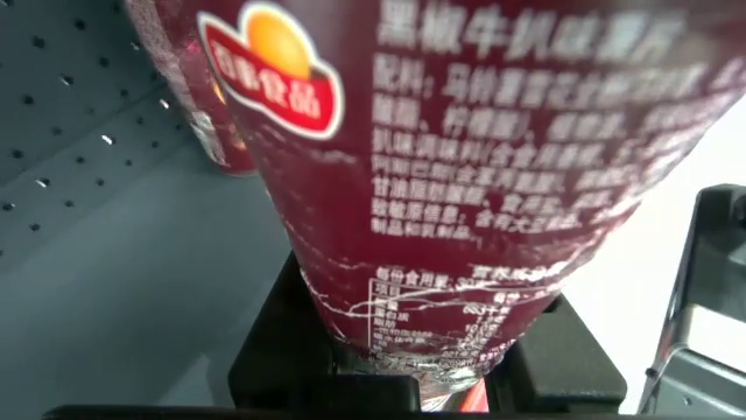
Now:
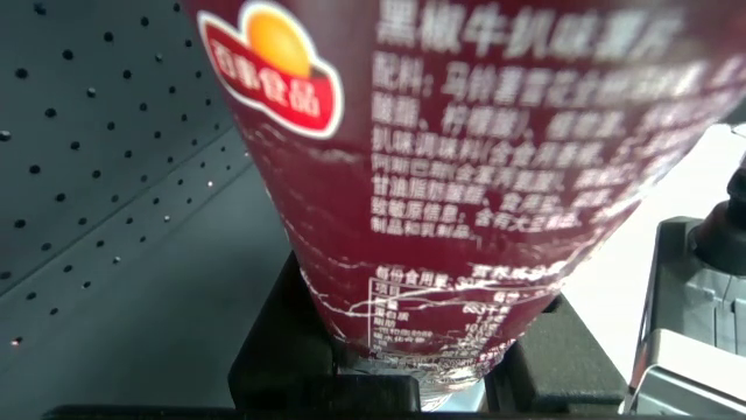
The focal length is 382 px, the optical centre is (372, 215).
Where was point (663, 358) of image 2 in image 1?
[693, 339]
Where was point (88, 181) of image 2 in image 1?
[19, 106]
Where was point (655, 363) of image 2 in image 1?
[684, 344]
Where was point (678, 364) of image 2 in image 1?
[710, 348]
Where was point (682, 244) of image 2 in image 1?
[726, 214]
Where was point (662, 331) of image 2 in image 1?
[695, 308]
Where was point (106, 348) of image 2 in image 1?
[66, 296]
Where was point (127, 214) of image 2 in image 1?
[78, 150]
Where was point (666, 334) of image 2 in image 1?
[699, 311]
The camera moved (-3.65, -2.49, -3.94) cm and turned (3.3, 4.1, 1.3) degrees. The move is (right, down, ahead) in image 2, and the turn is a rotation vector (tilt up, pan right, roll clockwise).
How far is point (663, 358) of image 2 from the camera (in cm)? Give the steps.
Match in image 1: (693, 339)
Lens distortion: small
With the camera's turn undone = (693, 339) rotated by (-3.3, -4.1, -1.3) degrees = (657, 349)
Parallax in y = 349 − 358 = -9 px, too small to triangulate
Depth ≈ 44.5 cm
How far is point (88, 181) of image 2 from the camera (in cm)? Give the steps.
Match in image 1: (19, 106)
Lens distortion: small
With the camera's turn undone = (19, 106) rotated by (-3.3, -4.1, -1.3) degrees = (-32, 131)
Parallax in x = -32 − 88 = -120 px
Pixels from centre = -32 − 372 = -404 px
Depth = (focal length × move right − pixels from centre × move ahead) ÷ parallax = (382 × (-3.65) − (-404) × (-3.94)) ÷ (-120) = (-1394.3 − 1591.76) ÷ (-120) = -2986.06 ÷ (-120) = 24.9 cm
